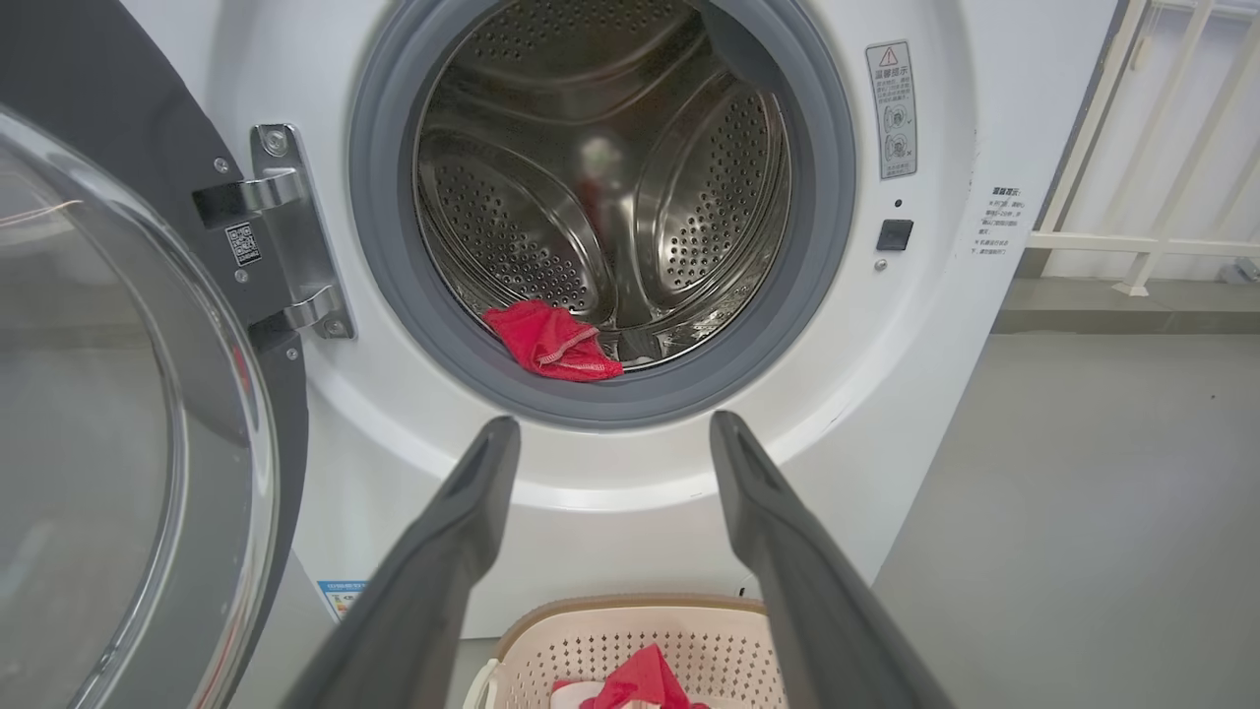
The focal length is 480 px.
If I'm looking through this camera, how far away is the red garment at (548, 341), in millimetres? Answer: ~462 mm.
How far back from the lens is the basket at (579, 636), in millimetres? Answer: ~524 mm.
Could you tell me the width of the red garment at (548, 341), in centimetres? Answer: ~6.9 cm.
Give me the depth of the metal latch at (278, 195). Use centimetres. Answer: ~30.7 cm.
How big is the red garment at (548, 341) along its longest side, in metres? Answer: ~0.138 m.
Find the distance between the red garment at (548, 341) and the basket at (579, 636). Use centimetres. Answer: ~32.5 cm.
